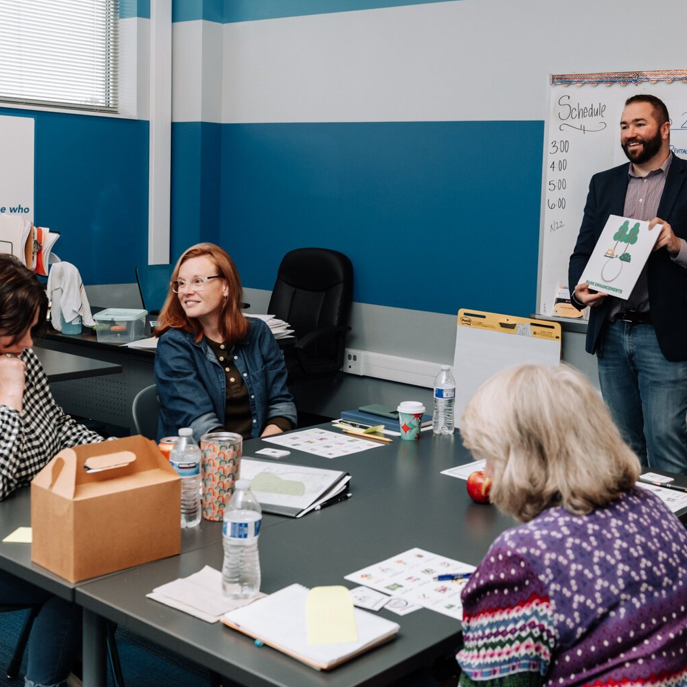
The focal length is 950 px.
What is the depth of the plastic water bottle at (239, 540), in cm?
168.8
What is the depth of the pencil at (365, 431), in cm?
289.8
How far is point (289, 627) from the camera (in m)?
1.54
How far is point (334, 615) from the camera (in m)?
1.58
